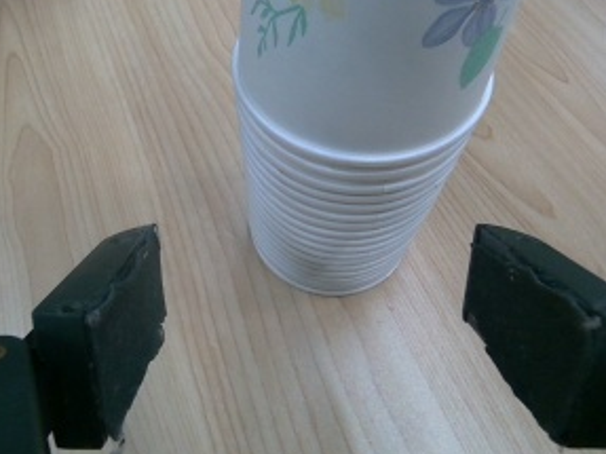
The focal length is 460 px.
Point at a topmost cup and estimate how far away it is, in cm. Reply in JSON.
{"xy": [370, 49], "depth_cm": 9.0}
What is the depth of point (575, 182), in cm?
22.3
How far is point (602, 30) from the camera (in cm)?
27.4
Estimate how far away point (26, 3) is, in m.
0.29
